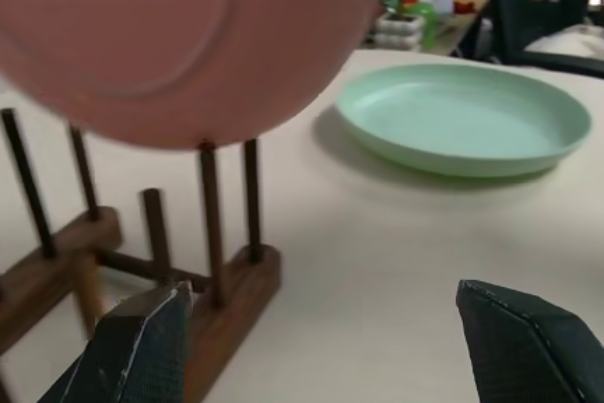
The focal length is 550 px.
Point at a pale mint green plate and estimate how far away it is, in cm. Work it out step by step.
Position in the image: (439, 118)
Opposite edges: (338, 111), (589, 130)
Size in pixels = sqrt((589 - 338)^2 + (130 - 111)^2) = 252 px
Real size ≈ 19.1 cm
Depth = focal length * real size / size in pixels = 550 * 19.1 / 252 = 41.7 cm
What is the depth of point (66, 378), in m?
0.070
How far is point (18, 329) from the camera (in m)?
0.258
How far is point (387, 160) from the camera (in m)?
0.405
